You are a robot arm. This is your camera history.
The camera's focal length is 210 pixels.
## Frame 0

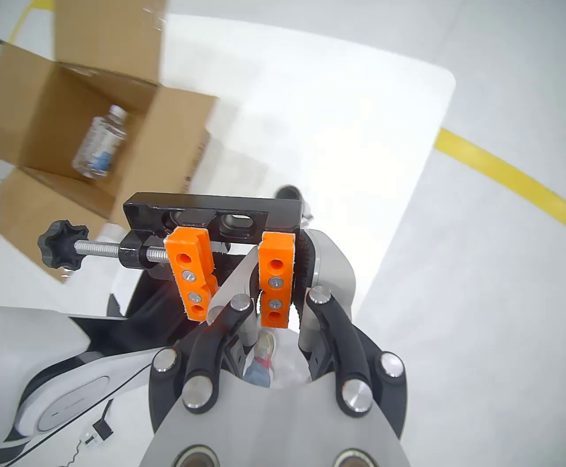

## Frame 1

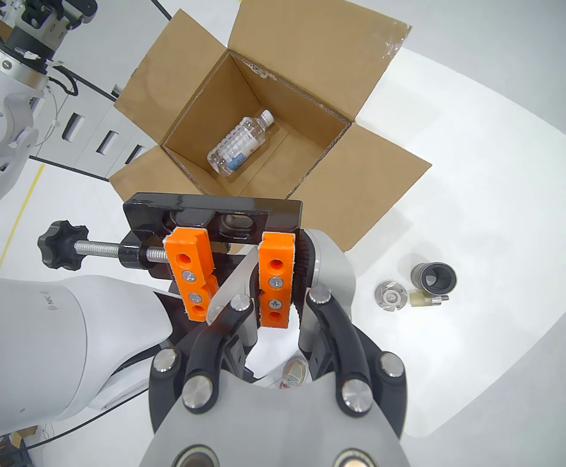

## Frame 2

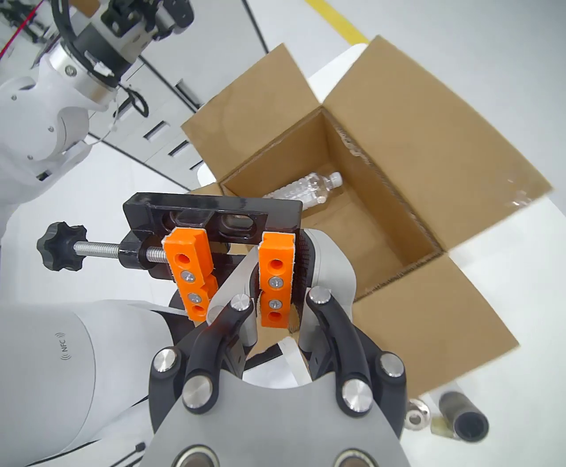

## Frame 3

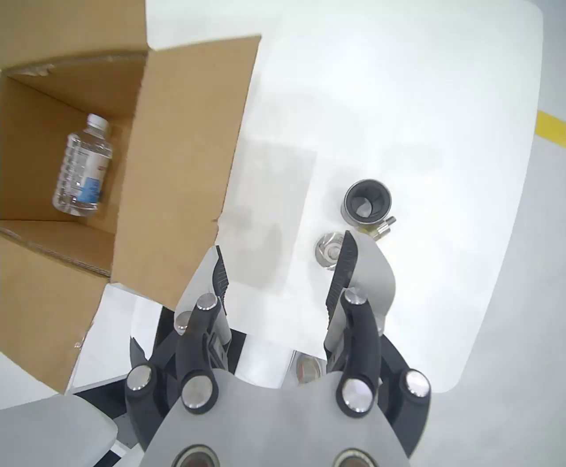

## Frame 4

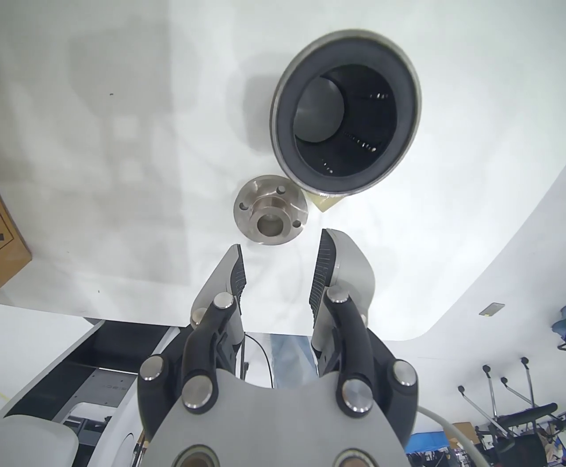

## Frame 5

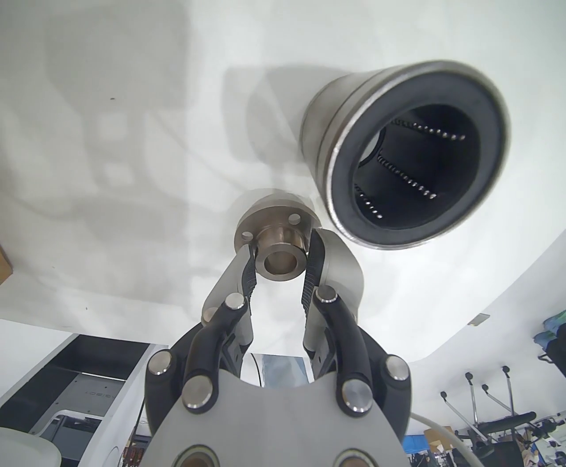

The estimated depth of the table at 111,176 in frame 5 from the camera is 13 centimeters.
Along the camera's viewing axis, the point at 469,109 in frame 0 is 99 centimeters out.
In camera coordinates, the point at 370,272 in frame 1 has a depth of 42 centimeters.
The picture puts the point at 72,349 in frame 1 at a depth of 29 centimeters.
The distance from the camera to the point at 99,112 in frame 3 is 37 centimeters.
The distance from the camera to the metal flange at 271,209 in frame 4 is 15 centimeters.
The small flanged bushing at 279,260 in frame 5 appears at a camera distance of 11 centimeters.
